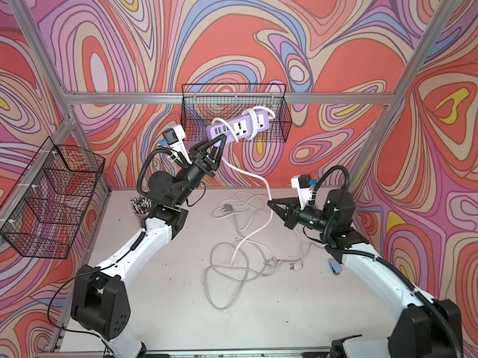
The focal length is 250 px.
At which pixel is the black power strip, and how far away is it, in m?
(244, 249), 1.012 m
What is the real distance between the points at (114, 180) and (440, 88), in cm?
127.3
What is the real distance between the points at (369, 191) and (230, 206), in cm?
60.4
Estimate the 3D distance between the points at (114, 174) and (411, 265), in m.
1.252
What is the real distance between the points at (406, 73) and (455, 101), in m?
0.217
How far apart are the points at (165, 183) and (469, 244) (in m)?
0.798
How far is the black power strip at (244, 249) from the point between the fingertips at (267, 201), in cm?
31.3
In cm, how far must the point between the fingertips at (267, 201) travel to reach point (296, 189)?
10.9
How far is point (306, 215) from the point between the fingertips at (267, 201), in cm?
12.3
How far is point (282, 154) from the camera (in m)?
1.126
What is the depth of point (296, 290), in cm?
90.4
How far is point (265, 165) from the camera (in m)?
1.177
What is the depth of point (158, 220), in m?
0.589
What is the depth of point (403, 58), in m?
0.829
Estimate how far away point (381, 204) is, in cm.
100.6
